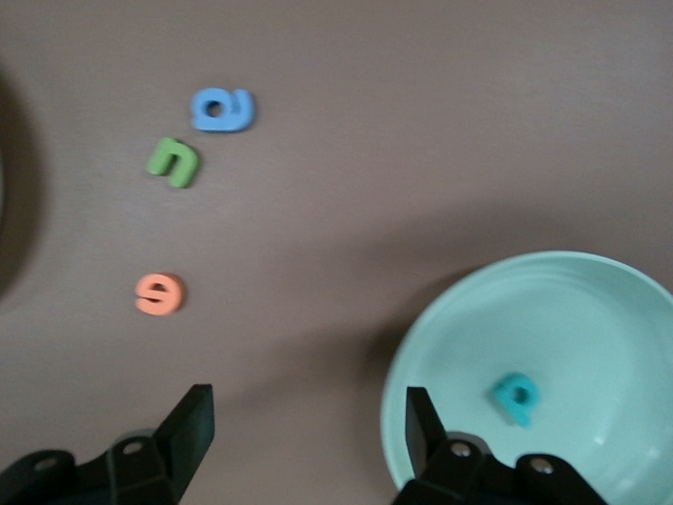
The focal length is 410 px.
Whether the orange letter is to the gripper's right. (Y/N)
Answer: N
10 centimeters forward along the gripper axis — would that still leave it short of the orange letter? (Y/N)
Answer: N
You're looking through the wrist camera. How would you move to aim straight at the green plate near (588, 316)? No need to be exact. Reply in plain English.
Answer: That's 17 centimeters right and 1 centimeter up.
If I'm looking through this camera, how far away is the green plate? No need to be exact. Reply in plain English.
Answer: I'd say 26 centimeters.
